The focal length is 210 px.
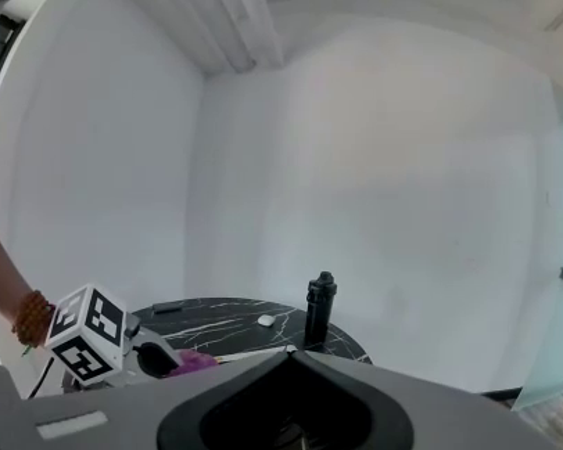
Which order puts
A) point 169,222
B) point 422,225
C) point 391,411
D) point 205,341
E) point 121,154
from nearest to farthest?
point 391,411, point 205,341, point 121,154, point 422,225, point 169,222

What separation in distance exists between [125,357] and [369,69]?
151.8 centimetres

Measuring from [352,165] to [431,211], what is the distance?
476 millimetres

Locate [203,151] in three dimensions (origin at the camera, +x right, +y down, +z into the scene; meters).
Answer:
(-0.488, -0.465, 1.256)

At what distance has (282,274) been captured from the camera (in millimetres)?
1111

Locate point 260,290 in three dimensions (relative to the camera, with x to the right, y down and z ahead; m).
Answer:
(-0.125, 0.369, 1.143)

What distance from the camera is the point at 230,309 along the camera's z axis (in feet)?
2.510

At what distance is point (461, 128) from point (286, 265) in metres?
1.256

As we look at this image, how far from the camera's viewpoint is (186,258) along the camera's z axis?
4.173ft

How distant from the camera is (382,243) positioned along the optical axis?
0.992m

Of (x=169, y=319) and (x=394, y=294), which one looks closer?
(x=169, y=319)

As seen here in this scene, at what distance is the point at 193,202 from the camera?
1263 millimetres

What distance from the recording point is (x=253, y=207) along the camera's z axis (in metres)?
1.163

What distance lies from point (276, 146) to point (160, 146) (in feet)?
2.029

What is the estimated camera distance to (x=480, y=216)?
86.6 centimetres

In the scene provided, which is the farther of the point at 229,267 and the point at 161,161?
the point at 229,267

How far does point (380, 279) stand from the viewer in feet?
3.238

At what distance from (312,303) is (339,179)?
0.692 m

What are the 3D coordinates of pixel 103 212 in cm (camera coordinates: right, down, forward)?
(-72.5, -7.0, 71.7)

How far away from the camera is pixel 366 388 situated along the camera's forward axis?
55 millimetres

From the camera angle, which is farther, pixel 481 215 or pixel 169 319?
pixel 481 215

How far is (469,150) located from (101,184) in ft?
5.788

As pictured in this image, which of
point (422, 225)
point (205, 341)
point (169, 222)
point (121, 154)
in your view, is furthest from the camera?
point (169, 222)
